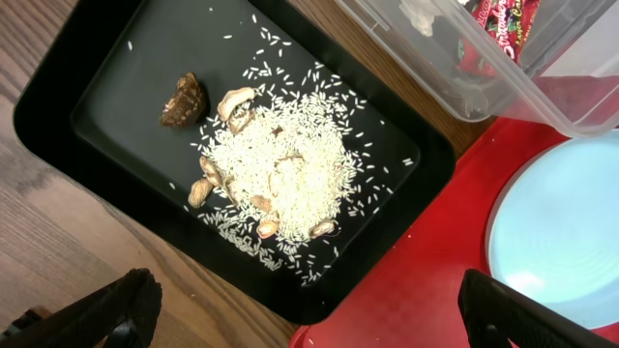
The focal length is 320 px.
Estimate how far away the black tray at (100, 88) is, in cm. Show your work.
Real size ≈ 27.5 cm
Edge pixels: (69, 17), (400, 236)
Apparent size = √((400 - 69)² + (236 - 17)²) = 397 px
Depth = focal length · real size / apparent size = 320 · 27.5 / 397 = 22.2 cm
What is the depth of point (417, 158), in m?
0.265
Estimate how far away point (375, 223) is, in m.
0.272
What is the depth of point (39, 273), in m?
0.275
